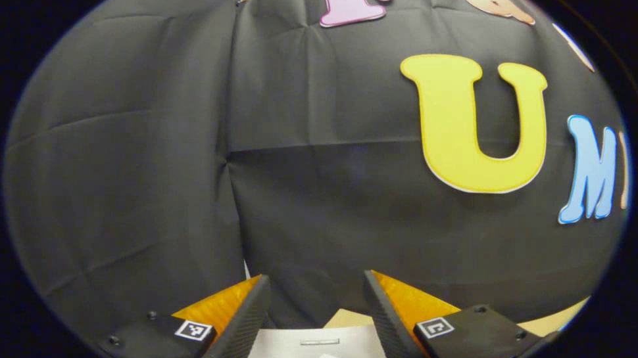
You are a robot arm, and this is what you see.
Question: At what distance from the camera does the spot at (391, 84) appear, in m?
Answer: About 0.380 meters.

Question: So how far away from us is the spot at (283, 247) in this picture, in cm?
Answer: About 58.7 centimeters.

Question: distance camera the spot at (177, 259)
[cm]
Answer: About 44.3 centimeters.

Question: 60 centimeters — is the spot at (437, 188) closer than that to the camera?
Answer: Yes.

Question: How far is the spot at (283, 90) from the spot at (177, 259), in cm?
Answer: About 59.6 centimeters.

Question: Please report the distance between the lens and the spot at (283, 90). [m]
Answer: About 0.493 meters.

